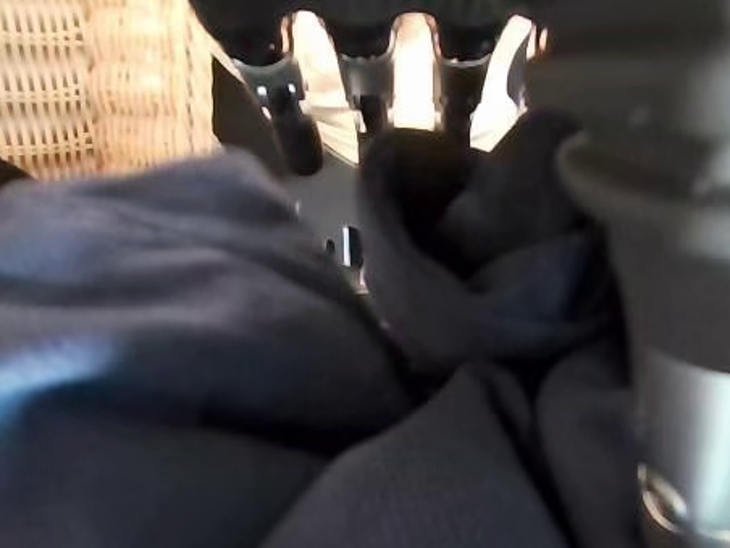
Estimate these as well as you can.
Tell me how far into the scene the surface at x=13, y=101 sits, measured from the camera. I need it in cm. About 27.9 cm from the camera.
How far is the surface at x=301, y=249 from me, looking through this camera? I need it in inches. Somewhere near 4.2 in.
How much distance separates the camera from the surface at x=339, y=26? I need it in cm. Around 11.5 cm.
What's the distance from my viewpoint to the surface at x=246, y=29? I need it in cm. I'd estimate 10.4 cm.
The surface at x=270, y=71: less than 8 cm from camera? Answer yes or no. No
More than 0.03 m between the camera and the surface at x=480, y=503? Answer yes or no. Yes
